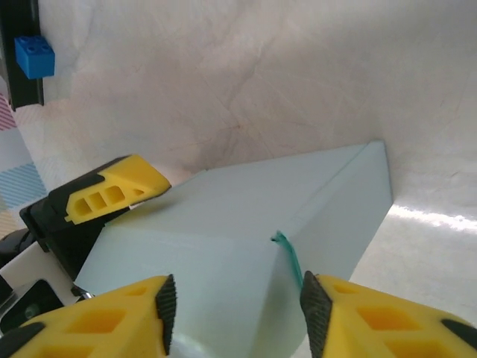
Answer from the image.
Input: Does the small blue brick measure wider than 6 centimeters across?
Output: No.
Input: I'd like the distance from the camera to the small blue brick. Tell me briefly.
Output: Around 35.7 centimeters.
